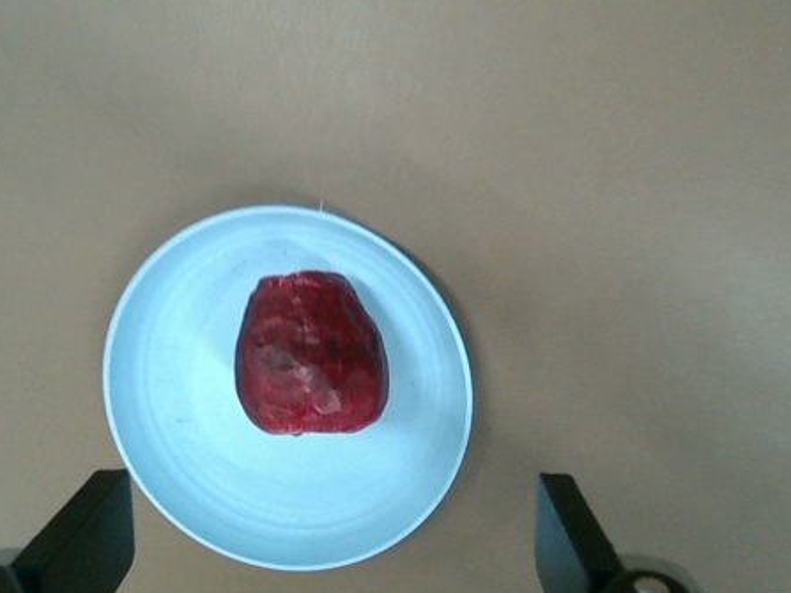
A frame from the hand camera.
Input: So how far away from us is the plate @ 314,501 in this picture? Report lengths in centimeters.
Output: 38 centimeters
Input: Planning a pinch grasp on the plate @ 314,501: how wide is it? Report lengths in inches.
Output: 8 inches
